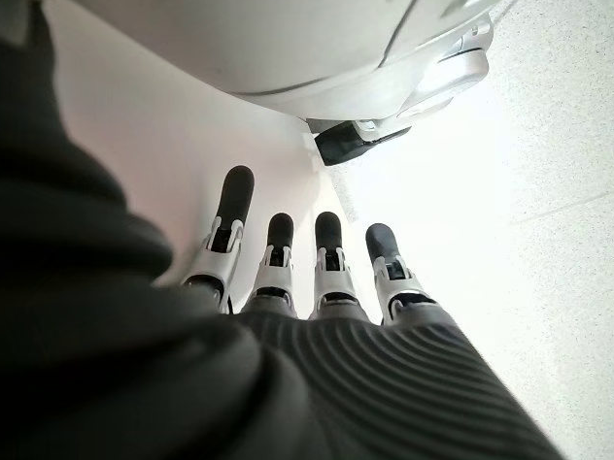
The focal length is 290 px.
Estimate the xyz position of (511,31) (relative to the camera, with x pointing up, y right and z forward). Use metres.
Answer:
(0.310, 0.318, 0.477)

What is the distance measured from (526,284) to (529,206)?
140mm

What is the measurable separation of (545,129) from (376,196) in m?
0.277

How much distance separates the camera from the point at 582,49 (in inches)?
18.28

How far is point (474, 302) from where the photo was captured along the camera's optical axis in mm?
567

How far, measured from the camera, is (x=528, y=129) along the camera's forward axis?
0.503m

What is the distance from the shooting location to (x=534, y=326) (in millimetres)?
555

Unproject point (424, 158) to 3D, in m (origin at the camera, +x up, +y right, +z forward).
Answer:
(0.129, 0.209, 0.545)

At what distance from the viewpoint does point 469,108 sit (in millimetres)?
513

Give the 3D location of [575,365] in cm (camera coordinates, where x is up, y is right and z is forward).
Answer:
(-24.3, 48.0, 55.2)

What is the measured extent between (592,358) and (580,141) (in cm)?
38.1

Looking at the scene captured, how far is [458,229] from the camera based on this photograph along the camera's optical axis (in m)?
0.558

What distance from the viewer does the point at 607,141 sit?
18.99 inches

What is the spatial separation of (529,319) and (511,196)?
0.742 ft

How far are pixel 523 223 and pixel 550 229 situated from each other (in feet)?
0.137

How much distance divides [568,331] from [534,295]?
87 mm

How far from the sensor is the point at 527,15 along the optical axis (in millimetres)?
469

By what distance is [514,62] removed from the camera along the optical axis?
48.6 centimetres
